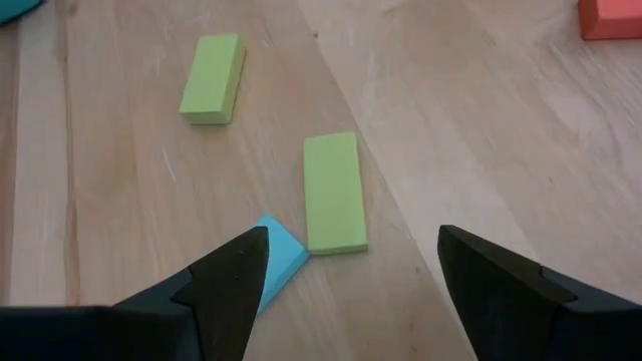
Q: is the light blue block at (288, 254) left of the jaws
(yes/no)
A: Yes.
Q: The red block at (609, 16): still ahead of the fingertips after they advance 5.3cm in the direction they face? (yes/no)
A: Yes.
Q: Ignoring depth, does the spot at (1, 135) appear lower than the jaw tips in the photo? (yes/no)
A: No.
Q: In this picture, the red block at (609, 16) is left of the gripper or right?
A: Relative to my fingers, the red block at (609, 16) is on my right.
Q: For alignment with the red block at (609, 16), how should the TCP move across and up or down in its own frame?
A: In the end effector's frame, pointing the fingers straight at the red block at (609, 16) calls for a shift of 13.4cm to the right and 7.6cm up.
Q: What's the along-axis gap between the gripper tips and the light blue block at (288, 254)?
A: The forward distance from the fingertips along the gripper's axis to the light blue block at (288, 254) is 3.7cm.
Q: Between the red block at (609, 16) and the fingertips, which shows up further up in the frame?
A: The red block at (609, 16) is further up in the frame.
